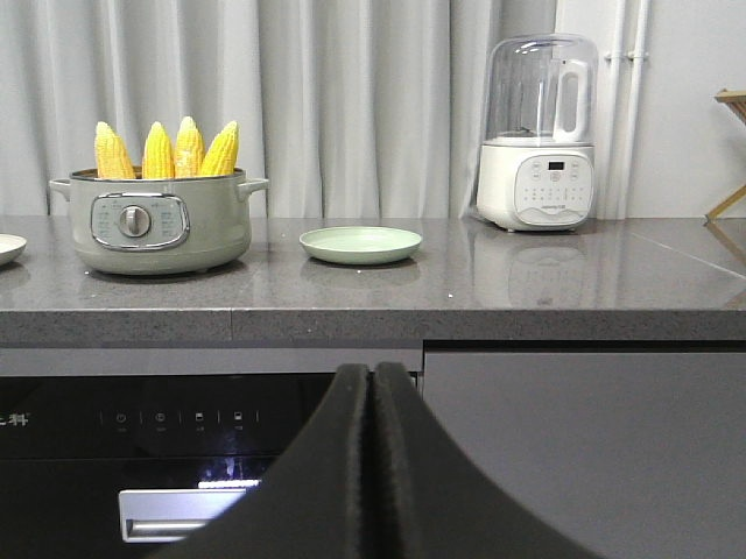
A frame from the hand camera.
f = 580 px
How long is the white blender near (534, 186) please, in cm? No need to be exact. I'd put the white blender near (534, 186) at 36 centimetres.
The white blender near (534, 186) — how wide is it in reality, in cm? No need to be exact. About 22 centimetres across.
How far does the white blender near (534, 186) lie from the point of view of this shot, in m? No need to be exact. Its depth is about 1.08 metres.
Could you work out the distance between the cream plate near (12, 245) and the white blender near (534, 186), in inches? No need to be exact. About 34 inches, straight-line.
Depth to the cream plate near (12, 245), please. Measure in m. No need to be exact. Roughly 0.86 metres from the viewpoint.
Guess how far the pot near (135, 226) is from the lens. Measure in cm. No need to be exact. Estimated at 73 centimetres.
